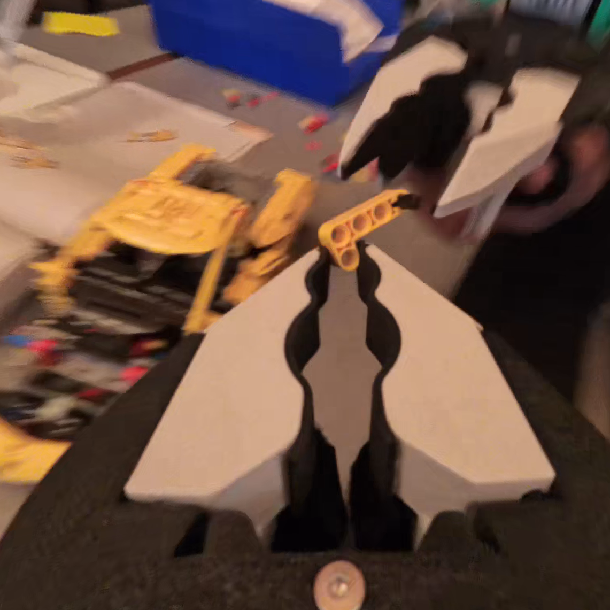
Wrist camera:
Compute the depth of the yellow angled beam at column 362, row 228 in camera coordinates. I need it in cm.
Somewhere near 13.2 cm.

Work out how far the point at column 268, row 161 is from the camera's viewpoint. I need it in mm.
439 mm, roughly.

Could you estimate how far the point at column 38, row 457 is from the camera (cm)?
Estimated at 19.8 cm.

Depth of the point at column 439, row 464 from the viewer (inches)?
I'd say 2.6 in.

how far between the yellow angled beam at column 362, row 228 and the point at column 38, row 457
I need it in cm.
Close to 16.9 cm.

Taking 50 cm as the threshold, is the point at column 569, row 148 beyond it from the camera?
no

